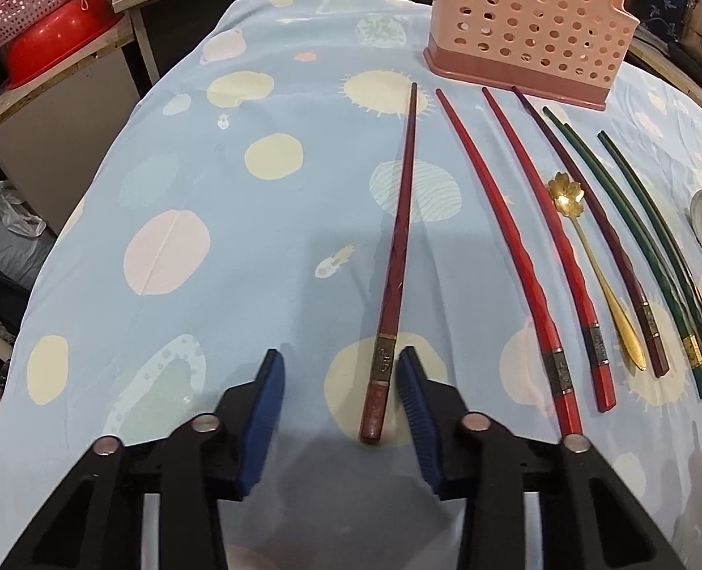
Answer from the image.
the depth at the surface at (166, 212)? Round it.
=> It's about 0.16 m away.
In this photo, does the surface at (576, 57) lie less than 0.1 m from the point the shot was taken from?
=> no
